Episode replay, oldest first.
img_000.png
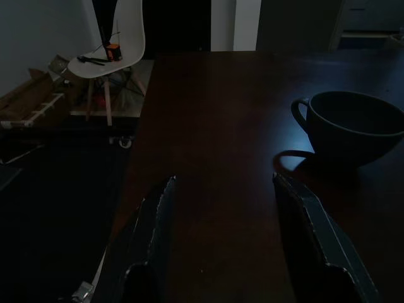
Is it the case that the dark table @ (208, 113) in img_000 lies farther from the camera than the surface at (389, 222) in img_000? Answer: Yes.
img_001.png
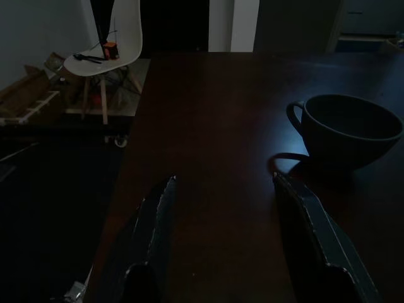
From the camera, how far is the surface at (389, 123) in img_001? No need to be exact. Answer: 0.25 metres.
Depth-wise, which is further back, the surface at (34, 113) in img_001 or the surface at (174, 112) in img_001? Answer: The surface at (34, 113) in img_001.
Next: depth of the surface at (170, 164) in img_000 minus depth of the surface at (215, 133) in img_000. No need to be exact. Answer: -0.04 metres.
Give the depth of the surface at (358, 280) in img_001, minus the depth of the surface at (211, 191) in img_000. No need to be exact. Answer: -0.18 metres.
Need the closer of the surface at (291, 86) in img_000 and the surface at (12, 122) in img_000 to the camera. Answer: The surface at (291, 86) in img_000.
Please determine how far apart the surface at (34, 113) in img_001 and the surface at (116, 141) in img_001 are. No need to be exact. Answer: 0.47 metres.
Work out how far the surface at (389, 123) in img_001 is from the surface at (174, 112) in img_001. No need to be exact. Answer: 0.25 metres.
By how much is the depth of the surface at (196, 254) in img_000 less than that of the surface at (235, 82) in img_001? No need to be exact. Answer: 0.26 metres.
